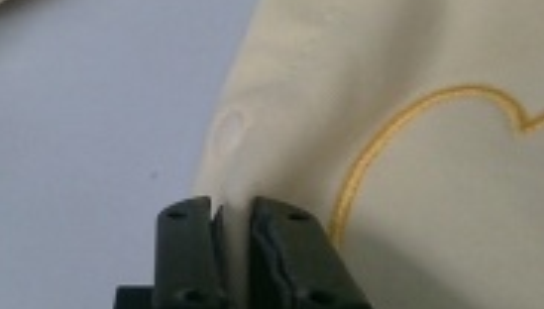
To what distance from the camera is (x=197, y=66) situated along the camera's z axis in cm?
15.9

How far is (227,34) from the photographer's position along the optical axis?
0.160 metres

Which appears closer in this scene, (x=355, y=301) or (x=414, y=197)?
(x=355, y=301)

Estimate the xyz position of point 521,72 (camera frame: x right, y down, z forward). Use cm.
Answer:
(3.6, -1.2, 10.2)

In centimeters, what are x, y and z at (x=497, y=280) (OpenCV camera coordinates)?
(3.6, 2.1, 11.0)

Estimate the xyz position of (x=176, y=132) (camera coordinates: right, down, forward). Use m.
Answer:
(-0.023, -0.005, 0.154)

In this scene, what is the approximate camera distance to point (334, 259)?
82mm

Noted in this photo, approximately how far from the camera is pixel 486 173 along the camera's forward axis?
99mm

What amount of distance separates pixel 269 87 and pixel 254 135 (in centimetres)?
1.1

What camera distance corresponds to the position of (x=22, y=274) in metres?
0.155

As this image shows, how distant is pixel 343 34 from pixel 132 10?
83 millimetres

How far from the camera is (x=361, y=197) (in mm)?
108

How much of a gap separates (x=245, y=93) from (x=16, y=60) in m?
0.099

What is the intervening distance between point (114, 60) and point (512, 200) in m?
0.105

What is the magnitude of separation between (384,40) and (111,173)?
0.078m

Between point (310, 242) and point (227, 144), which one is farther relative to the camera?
point (227, 144)

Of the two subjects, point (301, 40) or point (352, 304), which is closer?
point (352, 304)

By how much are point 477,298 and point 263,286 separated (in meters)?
0.038

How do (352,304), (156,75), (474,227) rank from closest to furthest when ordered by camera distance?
1. (352,304)
2. (474,227)
3. (156,75)

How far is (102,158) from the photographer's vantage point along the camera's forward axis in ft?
0.522

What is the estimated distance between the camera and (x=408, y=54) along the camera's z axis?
109 millimetres

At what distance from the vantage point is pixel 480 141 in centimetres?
10.1

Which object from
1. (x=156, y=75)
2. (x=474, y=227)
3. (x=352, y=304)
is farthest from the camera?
(x=156, y=75)
